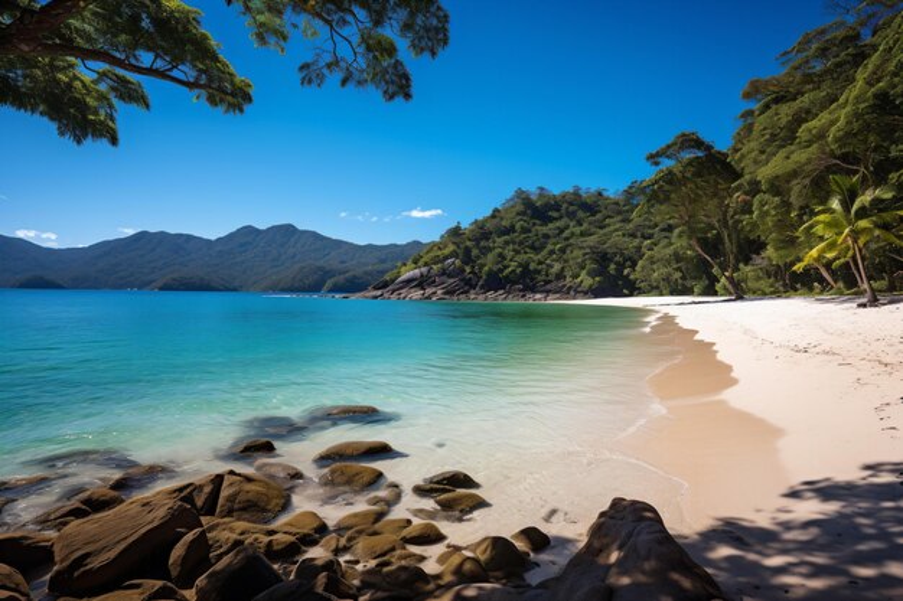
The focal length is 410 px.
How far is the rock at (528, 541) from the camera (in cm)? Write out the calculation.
Edges: (518, 530), (546, 549)
Physical size: about 31.2 cm
Size in pixels = sqrt((546 - 518)^2 + (549 - 530)^2) = 34 px
Depth = focal length * physical size / size in pixels = 410 * 31.2 / 34 = 376.2 cm
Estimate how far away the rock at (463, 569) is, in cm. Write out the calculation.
Edges: (438, 574), (486, 571)
Physical size: about 36.6 cm
Size in pixels = sqrt((486 - 438)^2 + (574 - 571)^2) = 48 px
Depth = focal length * physical size / size in pixels = 410 * 36.6 / 48 = 312.6 cm
